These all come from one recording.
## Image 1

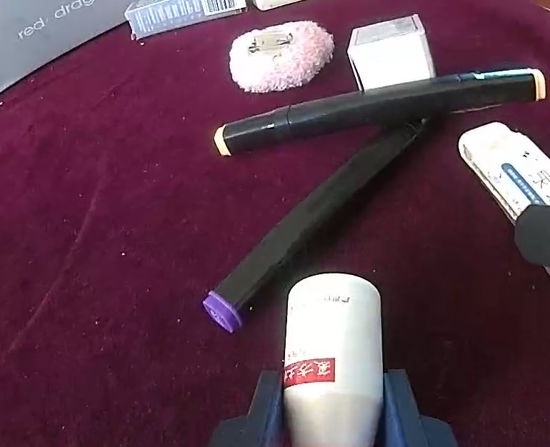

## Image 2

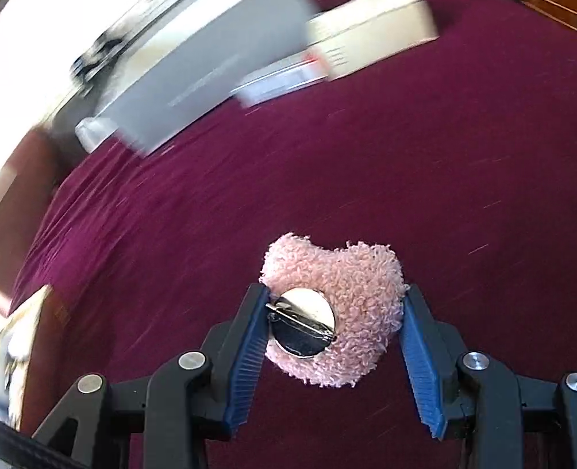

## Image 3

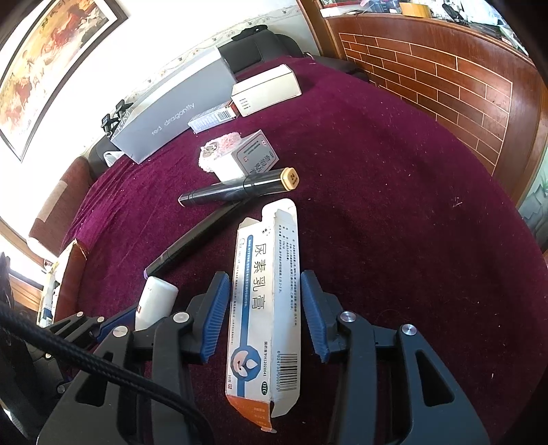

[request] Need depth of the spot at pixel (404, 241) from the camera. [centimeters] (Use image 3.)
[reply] Roughly 11cm.
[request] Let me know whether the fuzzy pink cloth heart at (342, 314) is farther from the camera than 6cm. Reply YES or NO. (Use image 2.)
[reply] YES.
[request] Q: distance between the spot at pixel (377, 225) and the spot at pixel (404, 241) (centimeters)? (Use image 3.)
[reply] Roughly 2cm.
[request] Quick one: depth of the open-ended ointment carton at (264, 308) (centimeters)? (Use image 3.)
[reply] It's 10cm away.
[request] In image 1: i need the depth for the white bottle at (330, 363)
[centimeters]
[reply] Around 10cm.
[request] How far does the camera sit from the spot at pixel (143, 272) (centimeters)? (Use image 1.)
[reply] Its depth is about 17cm.
